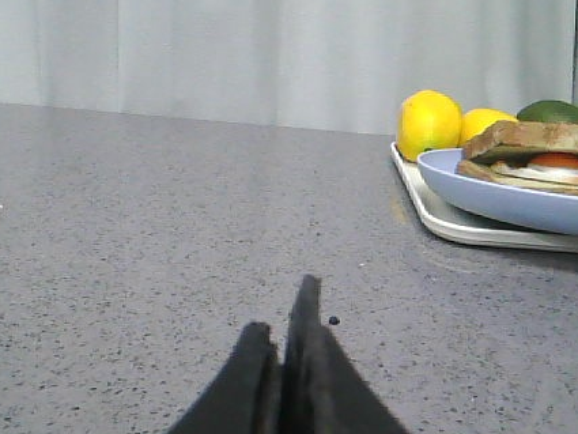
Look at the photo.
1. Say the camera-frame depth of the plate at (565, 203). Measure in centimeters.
40.9
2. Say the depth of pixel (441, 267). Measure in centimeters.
42.0
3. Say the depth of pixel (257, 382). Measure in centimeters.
9.7
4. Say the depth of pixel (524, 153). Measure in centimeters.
49.7
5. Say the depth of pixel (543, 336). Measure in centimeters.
34.2
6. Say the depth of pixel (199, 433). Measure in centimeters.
8.1
